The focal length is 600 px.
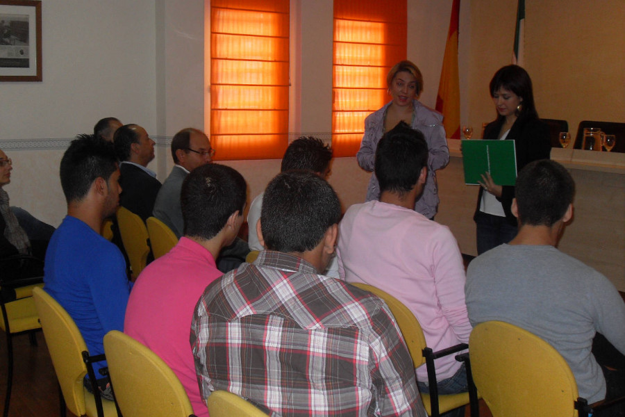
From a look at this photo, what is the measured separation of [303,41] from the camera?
6.27m

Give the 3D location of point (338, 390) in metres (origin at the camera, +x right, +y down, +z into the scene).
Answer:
(0.05, 0.36, 1.18)

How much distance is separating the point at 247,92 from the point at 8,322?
12.7ft

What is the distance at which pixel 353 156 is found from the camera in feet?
22.3

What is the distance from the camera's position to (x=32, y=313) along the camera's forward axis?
2822 mm

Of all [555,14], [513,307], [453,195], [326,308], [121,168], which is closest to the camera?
[326,308]

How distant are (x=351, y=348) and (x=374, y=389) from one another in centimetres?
12

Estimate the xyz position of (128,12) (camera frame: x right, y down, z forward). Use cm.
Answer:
(-170, -181, 555)

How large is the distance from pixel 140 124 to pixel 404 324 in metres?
4.48

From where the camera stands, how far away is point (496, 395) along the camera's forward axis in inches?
69.9

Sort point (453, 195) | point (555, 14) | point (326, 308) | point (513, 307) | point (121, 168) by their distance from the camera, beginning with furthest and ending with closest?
point (555, 14) > point (453, 195) > point (121, 168) > point (513, 307) > point (326, 308)

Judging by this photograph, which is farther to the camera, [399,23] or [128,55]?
[399,23]

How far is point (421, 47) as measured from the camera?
7.02m

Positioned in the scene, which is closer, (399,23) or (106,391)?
(106,391)

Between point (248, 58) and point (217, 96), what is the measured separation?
1.68ft

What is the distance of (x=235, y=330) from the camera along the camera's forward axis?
4.08 ft

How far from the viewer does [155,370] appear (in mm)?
1367

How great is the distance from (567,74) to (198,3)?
3.95 m

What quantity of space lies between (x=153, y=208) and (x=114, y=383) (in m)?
1.98

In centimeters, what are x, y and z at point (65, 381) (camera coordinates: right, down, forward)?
(-81, 57, 198)

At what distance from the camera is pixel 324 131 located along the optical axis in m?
6.53

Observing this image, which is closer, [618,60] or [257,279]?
[257,279]

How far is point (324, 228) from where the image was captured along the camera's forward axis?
133 cm
